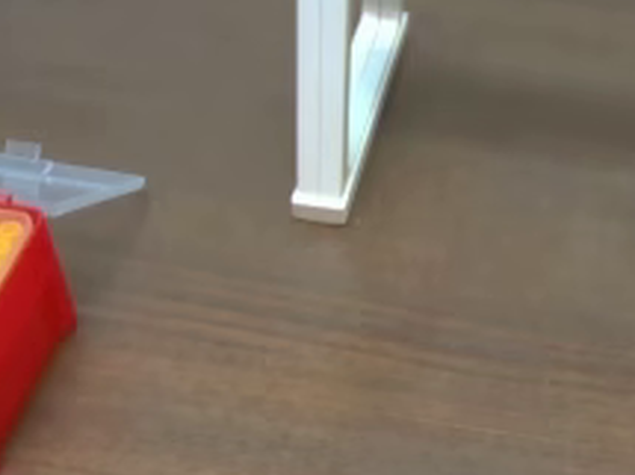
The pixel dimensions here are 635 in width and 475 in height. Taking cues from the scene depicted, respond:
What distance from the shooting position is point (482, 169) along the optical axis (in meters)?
0.499

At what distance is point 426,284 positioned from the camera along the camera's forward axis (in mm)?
443

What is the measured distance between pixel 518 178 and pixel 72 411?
23.7 cm

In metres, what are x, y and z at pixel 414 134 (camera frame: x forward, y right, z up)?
(0.519, 0.053, 0.054)

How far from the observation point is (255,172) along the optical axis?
500 millimetres

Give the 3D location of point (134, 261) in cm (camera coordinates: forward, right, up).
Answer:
(45.9, -7.7, -1.1)

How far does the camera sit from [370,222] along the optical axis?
1.550 ft

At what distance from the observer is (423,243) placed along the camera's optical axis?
0.462 metres

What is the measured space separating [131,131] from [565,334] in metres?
0.244

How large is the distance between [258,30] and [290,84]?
0.054 meters

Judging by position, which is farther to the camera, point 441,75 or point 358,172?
point 441,75

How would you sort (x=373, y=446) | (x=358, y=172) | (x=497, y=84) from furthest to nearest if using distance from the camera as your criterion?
1. (x=497, y=84)
2. (x=358, y=172)
3. (x=373, y=446)

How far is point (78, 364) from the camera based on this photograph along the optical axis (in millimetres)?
419

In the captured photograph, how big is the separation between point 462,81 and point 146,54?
0.566 feet

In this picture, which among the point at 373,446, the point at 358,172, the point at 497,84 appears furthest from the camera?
the point at 497,84

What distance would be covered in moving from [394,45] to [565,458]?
271 mm

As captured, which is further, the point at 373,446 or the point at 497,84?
the point at 497,84

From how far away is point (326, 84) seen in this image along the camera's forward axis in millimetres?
440

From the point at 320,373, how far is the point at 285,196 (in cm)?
11.0

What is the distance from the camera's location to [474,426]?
38.5 cm

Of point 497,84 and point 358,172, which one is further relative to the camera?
point 497,84

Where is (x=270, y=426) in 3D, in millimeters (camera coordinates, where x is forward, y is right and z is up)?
(391, -17, -75)

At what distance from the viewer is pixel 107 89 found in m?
0.548
